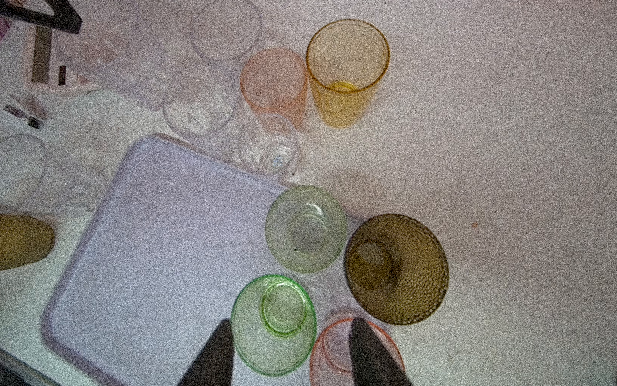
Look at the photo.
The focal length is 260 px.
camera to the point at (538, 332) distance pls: About 281 millimetres from the camera.
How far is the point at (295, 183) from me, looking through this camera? Roughly 324 millimetres.
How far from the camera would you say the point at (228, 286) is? That's 296 millimetres.
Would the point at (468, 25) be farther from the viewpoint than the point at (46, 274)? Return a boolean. True
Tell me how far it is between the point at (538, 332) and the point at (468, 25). 359 millimetres or so.
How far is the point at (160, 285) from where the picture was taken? Approximately 298 millimetres.
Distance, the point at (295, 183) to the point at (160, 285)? approx 202 millimetres
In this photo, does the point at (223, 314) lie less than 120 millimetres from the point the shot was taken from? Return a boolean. False
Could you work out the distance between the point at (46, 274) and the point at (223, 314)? 249 millimetres
